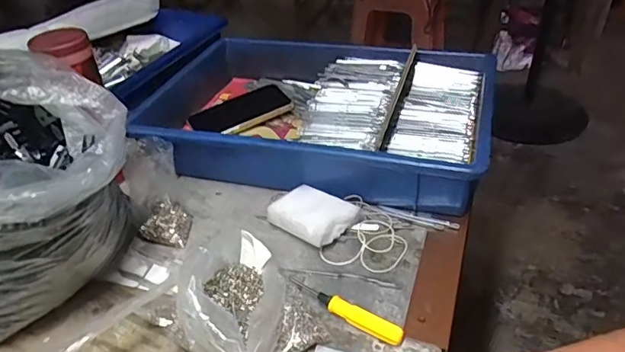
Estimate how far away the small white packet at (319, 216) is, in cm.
52.5
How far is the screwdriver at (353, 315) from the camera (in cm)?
43.2
